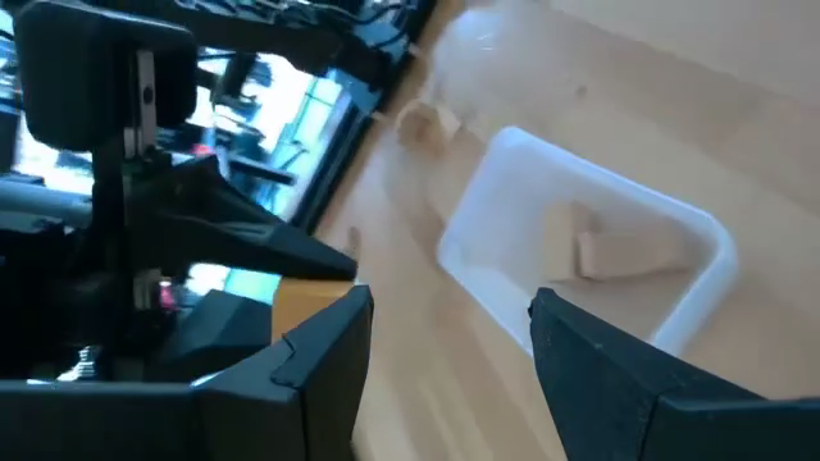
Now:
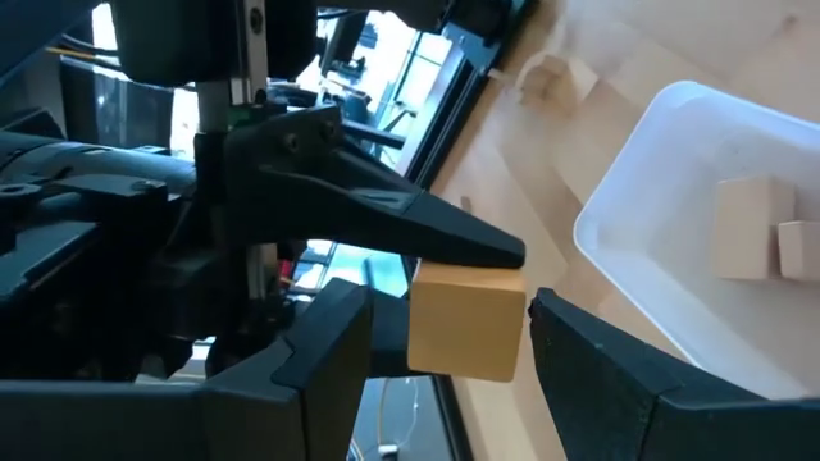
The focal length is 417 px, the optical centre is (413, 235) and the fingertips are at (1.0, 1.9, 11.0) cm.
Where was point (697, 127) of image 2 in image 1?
[525, 165]
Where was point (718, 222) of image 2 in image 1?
[542, 237]
